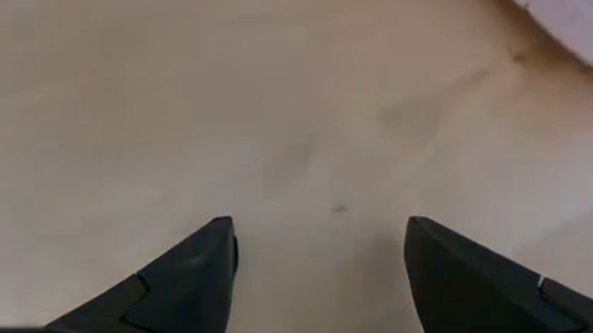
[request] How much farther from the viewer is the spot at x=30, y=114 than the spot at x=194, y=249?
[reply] approximately 0.9 in
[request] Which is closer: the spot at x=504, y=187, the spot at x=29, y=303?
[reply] the spot at x=29, y=303
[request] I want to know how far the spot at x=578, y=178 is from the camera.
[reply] approximately 5.2 in
